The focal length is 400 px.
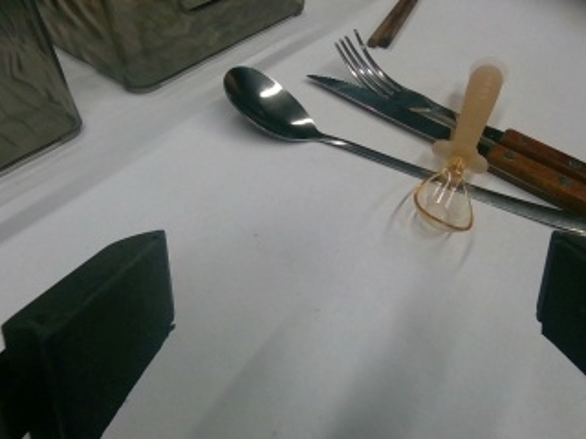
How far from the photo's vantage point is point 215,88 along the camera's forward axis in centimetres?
22.1

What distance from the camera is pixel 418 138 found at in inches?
8.16

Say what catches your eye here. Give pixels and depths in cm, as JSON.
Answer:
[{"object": "knife", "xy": [361, 97], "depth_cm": 21.9}, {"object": "small pale plastic spoon", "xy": [456, 156], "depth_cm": 18.3}, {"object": "metal spoon", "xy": [279, 105], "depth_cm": 19.5}, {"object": "fork", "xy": [370, 63], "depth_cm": 24.0}]

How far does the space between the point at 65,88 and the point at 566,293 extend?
195mm

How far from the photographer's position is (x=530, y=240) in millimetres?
169

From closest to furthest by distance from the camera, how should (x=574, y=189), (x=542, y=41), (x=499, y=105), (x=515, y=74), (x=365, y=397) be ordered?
(x=365, y=397) → (x=574, y=189) → (x=499, y=105) → (x=515, y=74) → (x=542, y=41)

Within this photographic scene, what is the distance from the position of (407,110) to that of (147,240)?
0.18 metres

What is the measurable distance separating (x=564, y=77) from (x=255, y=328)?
273mm

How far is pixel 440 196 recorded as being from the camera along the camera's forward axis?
0.592 feet

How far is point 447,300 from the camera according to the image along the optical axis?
14.9cm

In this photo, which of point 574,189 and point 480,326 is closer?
point 480,326

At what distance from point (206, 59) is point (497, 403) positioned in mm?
224

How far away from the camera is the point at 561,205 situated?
0.585 ft

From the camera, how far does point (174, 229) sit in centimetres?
16.1

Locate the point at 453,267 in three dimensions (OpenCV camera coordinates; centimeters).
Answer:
(6.6, 2.0, 15.8)

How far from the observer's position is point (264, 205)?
0.17 m

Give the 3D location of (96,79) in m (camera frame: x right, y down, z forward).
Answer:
(-0.104, -0.075, 0.218)

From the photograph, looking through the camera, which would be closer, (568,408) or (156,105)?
(568,408)
